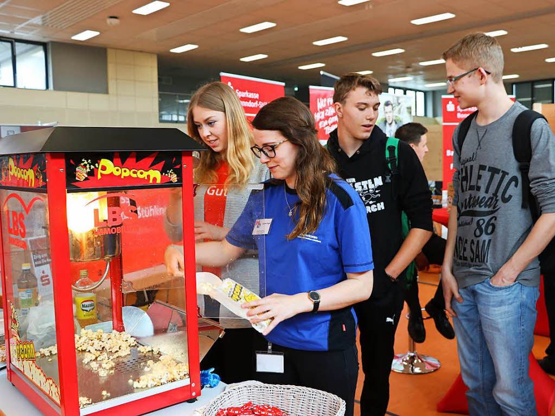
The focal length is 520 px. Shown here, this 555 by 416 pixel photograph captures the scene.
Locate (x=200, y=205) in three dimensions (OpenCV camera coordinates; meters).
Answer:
(-0.22, -0.01, 1.48)

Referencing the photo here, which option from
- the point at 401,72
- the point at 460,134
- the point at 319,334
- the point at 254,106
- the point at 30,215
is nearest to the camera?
the point at 30,215

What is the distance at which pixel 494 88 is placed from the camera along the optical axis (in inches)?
71.5

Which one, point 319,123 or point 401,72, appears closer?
point 319,123

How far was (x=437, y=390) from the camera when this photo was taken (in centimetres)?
318

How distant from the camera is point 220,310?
1.43m

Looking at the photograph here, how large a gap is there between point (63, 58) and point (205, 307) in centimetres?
1090

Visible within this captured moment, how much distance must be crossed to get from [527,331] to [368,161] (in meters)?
0.89

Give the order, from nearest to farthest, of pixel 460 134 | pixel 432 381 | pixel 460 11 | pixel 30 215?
pixel 30 215, pixel 460 134, pixel 432 381, pixel 460 11

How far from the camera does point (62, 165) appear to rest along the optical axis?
3.41ft

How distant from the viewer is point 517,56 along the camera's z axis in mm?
12997

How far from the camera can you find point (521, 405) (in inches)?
74.8

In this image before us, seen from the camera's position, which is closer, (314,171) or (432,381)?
(314,171)

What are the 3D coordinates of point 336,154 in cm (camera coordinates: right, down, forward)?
(26, -24, 234)

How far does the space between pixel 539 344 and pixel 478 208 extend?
2.69m

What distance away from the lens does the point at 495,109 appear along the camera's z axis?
1837 millimetres

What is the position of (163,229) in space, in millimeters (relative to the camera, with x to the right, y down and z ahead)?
(-271, 51, 1237)

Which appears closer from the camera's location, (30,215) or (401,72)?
(30,215)

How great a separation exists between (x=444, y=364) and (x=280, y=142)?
2684 millimetres

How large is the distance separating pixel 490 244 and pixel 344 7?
24.7ft

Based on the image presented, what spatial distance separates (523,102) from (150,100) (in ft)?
41.4

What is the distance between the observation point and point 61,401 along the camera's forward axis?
1.10 metres

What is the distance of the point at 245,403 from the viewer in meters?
1.19
